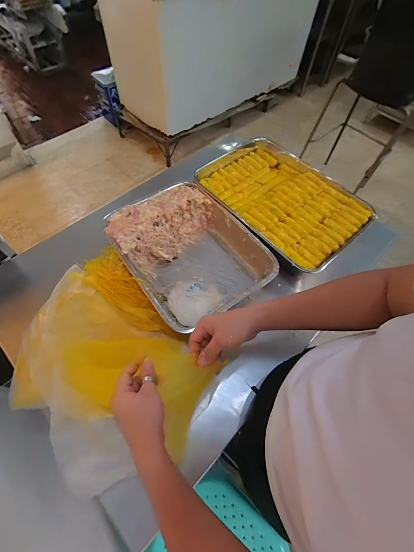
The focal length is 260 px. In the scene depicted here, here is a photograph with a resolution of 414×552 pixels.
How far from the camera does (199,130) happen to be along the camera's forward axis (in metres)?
2.414

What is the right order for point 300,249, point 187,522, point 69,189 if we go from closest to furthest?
1. point 187,522
2. point 300,249
3. point 69,189

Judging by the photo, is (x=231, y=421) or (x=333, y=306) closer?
(x=333, y=306)

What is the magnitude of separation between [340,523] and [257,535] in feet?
1.948

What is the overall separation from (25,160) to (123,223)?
2180mm

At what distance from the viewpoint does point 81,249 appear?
85.0 centimetres

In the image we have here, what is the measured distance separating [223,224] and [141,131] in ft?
6.840

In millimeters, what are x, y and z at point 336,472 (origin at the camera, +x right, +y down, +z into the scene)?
(129, 196, 262)

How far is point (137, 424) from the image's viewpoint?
385 millimetres

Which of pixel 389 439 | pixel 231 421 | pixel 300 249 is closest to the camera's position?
pixel 389 439

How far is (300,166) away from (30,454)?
1092 mm

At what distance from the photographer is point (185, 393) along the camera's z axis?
443 millimetres

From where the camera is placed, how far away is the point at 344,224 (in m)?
0.729

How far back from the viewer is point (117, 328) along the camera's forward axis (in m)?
0.595

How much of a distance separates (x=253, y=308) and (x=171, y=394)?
199mm

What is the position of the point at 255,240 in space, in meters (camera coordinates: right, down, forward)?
(0.127, -0.093, 0.690)

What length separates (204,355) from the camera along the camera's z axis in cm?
45.9

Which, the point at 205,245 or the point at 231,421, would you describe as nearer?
the point at 231,421

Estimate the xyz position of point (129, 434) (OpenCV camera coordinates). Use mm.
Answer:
(-112, 227, 376)

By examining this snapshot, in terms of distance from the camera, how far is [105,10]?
6.088 ft

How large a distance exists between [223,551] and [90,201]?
2.272 metres

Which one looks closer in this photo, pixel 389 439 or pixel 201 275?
pixel 389 439

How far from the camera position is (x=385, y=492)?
0.221 m
